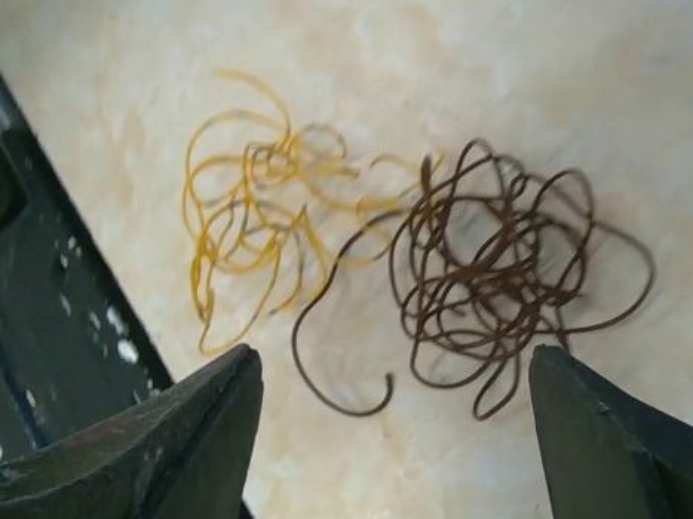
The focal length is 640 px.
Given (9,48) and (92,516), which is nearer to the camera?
(92,516)

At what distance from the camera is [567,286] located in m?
0.222

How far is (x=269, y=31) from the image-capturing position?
0.298 metres

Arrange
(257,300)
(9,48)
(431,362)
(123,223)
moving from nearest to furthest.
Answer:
(431,362)
(257,300)
(123,223)
(9,48)

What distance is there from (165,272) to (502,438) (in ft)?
0.538

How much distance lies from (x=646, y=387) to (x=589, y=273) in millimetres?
43

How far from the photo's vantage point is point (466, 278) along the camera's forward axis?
236 mm

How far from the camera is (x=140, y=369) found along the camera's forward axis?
0.290 metres

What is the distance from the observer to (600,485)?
3.66 inches

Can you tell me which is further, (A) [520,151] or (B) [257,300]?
(B) [257,300]

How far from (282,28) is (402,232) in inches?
4.51

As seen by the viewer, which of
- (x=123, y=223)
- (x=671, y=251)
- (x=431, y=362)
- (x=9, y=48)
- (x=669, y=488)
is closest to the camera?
(x=669, y=488)

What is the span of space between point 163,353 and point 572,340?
0.173 m

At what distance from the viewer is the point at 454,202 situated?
0.804 feet

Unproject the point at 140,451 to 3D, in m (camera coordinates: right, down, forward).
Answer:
(-0.027, 0.025, 0.087)

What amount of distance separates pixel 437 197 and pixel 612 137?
0.069m

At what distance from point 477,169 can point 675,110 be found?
7.4cm

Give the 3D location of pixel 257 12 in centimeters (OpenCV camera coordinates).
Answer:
(-4.0, -11.4, 30.3)

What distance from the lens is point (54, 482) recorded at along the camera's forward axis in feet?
0.242

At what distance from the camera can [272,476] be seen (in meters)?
0.255

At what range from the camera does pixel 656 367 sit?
8.06 inches

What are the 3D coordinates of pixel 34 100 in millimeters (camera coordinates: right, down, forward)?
(-160, -83, 351)

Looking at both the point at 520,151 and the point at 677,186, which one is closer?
the point at 677,186
